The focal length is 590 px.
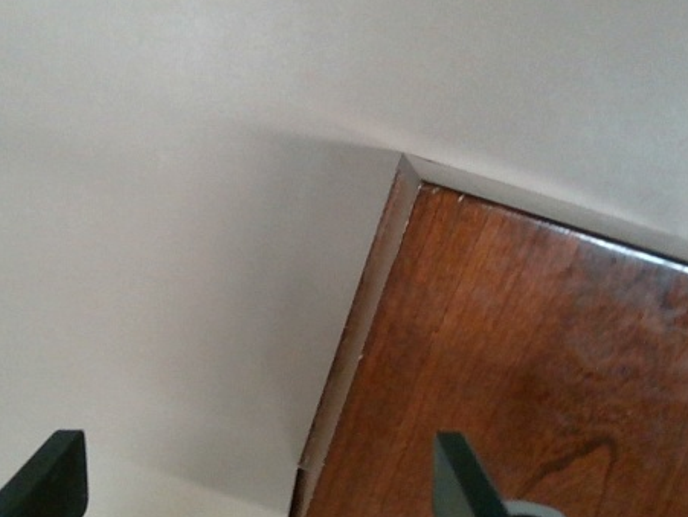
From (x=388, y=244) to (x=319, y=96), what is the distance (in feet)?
0.622

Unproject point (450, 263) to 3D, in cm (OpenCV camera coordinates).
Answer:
(6.1, 0.3, 35.1)

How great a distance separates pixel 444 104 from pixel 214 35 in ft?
0.718

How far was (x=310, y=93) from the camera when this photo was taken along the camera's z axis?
537 millimetres

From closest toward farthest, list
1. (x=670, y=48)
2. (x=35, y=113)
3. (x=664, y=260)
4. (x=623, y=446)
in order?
1. (x=664, y=260)
2. (x=623, y=446)
3. (x=670, y=48)
4. (x=35, y=113)

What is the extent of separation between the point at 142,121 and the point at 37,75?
11.3 centimetres

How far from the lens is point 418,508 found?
0.392 meters

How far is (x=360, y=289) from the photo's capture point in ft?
1.749

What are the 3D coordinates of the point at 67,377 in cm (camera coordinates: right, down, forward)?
(-29.9, 12.9, 62.0)

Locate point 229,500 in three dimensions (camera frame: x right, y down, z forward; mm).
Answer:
(-126, 265, 645)

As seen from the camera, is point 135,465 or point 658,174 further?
point 135,465

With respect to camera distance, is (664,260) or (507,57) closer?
(664,260)

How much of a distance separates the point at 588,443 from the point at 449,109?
0.980 ft

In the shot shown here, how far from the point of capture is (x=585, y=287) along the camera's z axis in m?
0.351

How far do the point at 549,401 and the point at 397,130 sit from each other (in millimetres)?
276

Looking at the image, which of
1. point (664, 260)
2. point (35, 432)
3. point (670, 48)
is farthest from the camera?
point (35, 432)

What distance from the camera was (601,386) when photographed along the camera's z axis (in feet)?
1.201

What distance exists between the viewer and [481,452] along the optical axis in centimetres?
38.0

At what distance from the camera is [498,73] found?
526 mm

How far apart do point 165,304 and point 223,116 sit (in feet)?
0.653

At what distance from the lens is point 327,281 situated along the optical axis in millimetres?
579

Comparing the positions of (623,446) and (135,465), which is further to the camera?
(135,465)

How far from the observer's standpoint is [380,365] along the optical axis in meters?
0.369
